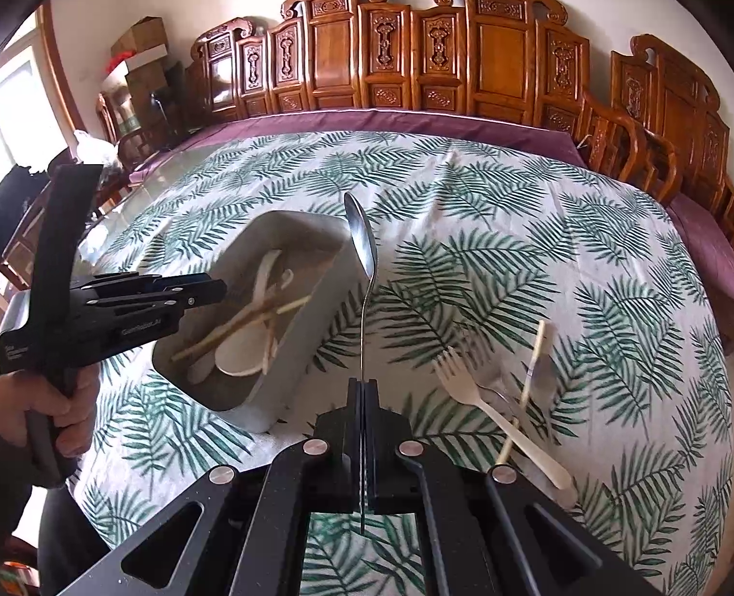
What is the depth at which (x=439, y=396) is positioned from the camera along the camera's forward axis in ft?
0.716

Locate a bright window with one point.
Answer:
(6, 115)

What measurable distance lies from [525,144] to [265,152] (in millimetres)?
754

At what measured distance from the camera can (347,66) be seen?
996mm

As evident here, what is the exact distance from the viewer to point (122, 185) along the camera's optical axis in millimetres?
1213

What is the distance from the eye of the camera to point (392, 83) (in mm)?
987

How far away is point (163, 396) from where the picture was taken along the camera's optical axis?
0.775ft

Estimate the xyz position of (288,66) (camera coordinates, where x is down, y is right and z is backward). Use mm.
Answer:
(-1111, -364, -1063)

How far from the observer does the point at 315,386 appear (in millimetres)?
234

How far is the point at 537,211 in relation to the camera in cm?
35.5

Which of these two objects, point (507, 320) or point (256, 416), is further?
point (507, 320)

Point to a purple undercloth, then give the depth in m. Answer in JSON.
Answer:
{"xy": [412, 122], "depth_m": 0.889}

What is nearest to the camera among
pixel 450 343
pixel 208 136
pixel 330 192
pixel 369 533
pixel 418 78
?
pixel 369 533

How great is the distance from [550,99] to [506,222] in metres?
0.935

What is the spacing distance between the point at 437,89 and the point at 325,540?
130.3cm

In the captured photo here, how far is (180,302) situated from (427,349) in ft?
0.632

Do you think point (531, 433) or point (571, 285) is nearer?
point (531, 433)

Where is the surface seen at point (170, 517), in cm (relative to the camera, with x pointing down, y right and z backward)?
(5.1, -4.6, -4.4)

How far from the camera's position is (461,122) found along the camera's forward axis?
2.873 ft

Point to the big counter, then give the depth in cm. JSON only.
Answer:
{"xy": [460, 220], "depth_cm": 35.0}
